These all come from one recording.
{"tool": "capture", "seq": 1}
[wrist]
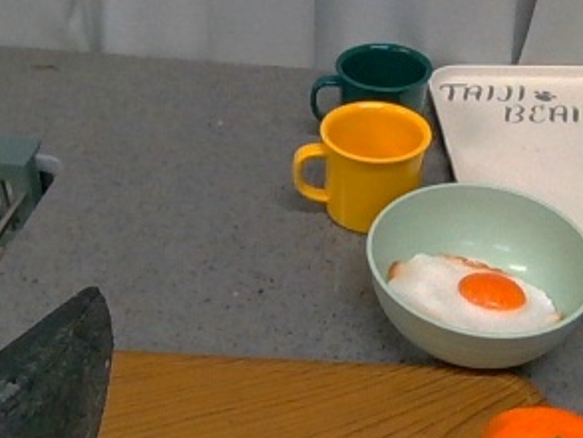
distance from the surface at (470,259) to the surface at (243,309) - 14.7 cm
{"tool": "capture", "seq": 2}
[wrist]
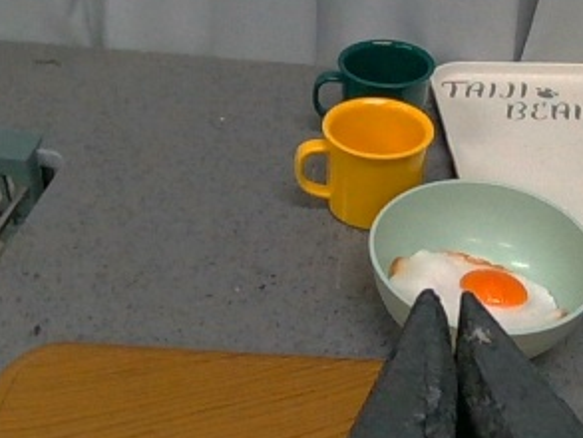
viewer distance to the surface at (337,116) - 55.6 cm
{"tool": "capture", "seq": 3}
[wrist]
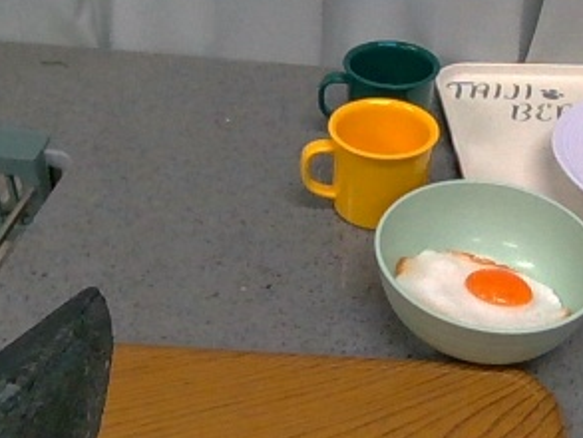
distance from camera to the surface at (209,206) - 58.5 cm
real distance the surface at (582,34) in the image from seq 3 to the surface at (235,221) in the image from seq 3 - 38.0 cm
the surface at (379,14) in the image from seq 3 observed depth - 73.3 cm
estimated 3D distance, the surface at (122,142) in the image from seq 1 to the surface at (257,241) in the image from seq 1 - 17.5 cm
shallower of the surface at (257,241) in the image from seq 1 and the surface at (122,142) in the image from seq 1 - The surface at (257,241) in the image from seq 1
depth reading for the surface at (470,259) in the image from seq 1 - 50.7 cm
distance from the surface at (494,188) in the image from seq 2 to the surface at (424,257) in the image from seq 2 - 6.4 cm
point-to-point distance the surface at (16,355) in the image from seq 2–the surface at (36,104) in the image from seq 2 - 30.2 cm
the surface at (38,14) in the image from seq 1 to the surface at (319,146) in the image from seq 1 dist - 37.7 cm
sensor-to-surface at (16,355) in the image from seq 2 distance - 46.6 cm
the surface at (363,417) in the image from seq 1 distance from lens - 41.7 cm
